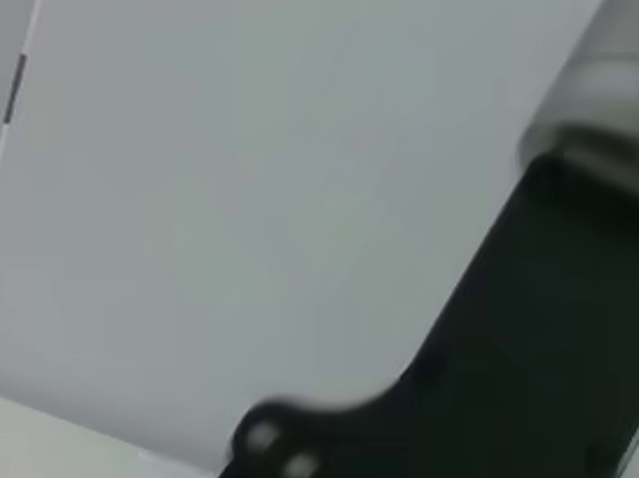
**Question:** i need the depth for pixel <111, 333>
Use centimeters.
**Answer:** 86.3cm or so.

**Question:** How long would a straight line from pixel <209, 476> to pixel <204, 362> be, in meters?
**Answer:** About 0.069m.

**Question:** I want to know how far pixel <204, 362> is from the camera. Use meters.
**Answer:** Roughly 0.856m from the viewpoint.

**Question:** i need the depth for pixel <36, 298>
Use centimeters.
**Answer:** Its depth is about 86.8cm.

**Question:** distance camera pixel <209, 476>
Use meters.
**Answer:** Roughly 0.837m.

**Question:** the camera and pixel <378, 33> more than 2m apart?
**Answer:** No

